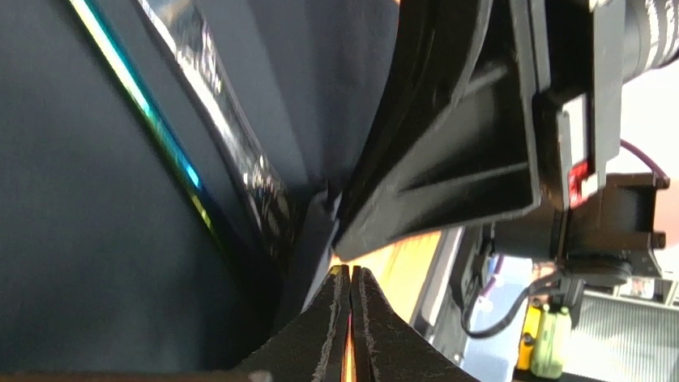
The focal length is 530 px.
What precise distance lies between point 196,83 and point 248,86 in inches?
0.96

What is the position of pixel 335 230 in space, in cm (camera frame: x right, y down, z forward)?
(-0.1, 1.5, 19.2)

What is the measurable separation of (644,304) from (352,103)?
4.768 m

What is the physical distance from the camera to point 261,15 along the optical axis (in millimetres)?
159

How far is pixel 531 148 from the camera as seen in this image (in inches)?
6.90

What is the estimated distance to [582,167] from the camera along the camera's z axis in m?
0.176

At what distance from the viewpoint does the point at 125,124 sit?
11.9cm

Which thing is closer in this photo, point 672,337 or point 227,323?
point 227,323

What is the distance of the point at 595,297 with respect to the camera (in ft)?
14.287

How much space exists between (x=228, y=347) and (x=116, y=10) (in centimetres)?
9.9

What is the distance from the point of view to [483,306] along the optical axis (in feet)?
1.693

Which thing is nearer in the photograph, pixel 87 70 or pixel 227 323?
pixel 87 70

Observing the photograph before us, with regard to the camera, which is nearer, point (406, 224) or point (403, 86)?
point (403, 86)

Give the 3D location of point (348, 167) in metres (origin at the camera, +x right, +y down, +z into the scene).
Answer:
(0.004, -0.010, 0.224)

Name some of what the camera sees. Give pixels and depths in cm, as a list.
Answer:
- iridescent utensil handles [192, 74]: 13.3 cm

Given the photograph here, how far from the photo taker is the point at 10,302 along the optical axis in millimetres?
99

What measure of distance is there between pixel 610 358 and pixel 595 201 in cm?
424.3

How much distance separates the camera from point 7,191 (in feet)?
0.317
